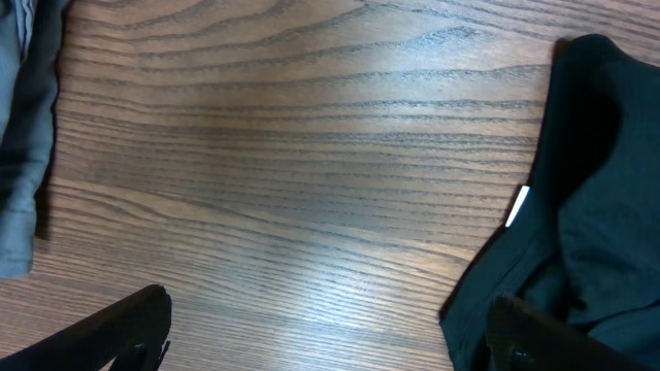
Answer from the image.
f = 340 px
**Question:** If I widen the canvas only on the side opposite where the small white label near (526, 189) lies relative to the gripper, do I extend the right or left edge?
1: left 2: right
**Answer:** 1

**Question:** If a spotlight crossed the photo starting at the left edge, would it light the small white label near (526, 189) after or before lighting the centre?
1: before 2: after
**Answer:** 2

